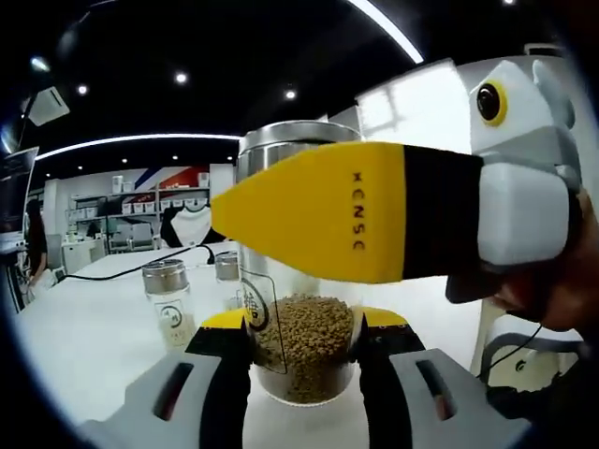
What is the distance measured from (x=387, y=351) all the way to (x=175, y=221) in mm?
1279

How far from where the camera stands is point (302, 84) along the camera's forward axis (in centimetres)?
236.5

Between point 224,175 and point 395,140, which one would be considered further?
point 224,175

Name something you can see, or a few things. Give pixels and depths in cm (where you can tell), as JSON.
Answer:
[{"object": "steel cap", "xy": [298, 137], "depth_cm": 6.0}, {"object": "black cable", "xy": [140, 267]}, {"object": "seasoning bottle", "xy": [304, 360], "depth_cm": 6.6}, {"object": "white table", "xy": [94, 341]}]

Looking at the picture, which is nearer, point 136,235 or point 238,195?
point 238,195

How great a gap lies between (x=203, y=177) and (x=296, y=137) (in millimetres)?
4864

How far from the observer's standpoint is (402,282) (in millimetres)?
285

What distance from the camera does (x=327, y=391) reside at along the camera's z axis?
7.0cm

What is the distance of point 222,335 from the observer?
7.4 centimetres

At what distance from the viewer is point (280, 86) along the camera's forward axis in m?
2.36

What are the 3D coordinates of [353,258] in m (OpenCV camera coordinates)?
(0.010, 0.007, 0.039)

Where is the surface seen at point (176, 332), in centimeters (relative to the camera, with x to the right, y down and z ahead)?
(-10.9, 9.0, 12.1)

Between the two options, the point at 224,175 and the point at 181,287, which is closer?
the point at 181,287

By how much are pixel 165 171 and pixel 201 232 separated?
387.8 cm

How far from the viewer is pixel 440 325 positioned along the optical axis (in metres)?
0.15

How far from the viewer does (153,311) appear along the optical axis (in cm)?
11.8

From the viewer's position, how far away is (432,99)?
5.131ft

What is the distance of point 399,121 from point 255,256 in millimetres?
2599
